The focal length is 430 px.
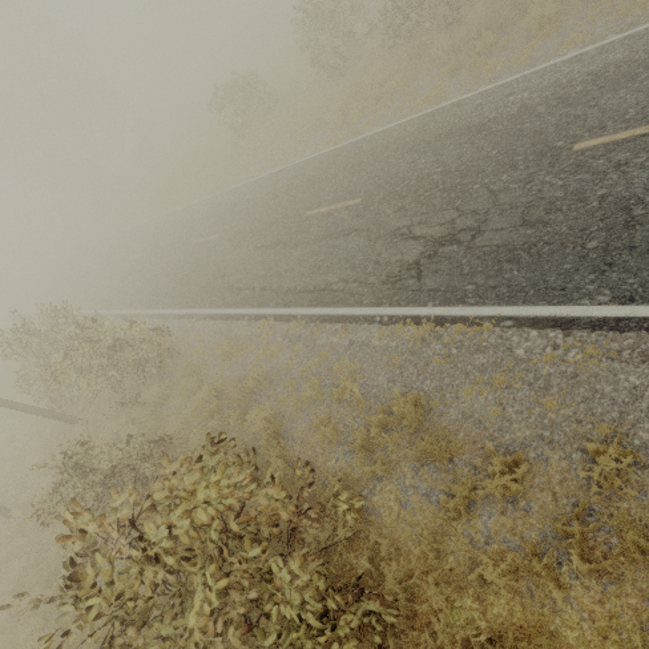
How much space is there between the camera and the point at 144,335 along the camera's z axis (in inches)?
494

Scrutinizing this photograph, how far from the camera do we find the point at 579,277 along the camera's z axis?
6476 millimetres

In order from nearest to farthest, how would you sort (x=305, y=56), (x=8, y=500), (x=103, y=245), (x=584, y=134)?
1. (x=584, y=134)
2. (x=8, y=500)
3. (x=305, y=56)
4. (x=103, y=245)

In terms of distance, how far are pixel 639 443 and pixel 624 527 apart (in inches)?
39.0

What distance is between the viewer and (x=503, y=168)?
354 inches

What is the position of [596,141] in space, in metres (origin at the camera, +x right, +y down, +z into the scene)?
(4.81, -3.20, 7.88)

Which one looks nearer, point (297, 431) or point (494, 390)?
point (494, 390)

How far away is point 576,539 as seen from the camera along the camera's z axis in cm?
440

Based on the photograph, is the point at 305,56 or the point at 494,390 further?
the point at 305,56

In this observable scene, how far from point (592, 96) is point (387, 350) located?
6.39 meters

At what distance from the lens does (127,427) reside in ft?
39.0

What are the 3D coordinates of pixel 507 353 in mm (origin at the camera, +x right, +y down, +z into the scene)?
(2825, 466, 6603)

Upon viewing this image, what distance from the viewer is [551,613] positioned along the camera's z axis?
4.42 m

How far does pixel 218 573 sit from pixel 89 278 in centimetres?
2721

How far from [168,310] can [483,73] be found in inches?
499

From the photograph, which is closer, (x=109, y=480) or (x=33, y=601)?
(x=33, y=601)

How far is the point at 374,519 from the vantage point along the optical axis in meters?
6.27

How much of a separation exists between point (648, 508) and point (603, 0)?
12.1 meters

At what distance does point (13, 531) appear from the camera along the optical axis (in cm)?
1265

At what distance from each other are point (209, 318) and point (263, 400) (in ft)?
16.8

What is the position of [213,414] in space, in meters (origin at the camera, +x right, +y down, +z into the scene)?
(-2.74, 2.24, 10.30)

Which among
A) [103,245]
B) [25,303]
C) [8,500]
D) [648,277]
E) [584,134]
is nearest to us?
[648,277]
